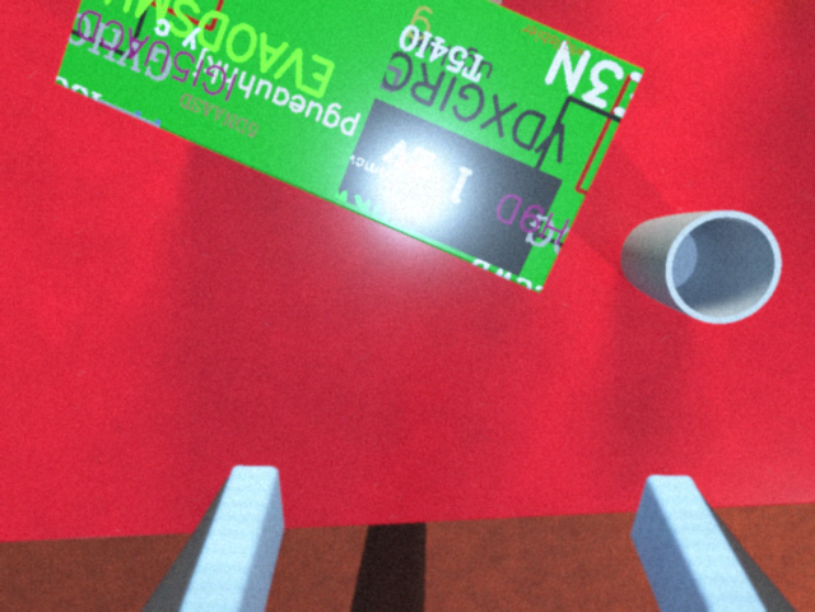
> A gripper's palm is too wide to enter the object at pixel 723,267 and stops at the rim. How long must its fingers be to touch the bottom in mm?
69 mm.
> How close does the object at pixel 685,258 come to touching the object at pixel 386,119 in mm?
52 mm.
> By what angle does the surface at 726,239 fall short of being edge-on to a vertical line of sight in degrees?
2 deg.
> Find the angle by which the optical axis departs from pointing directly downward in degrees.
9 deg.
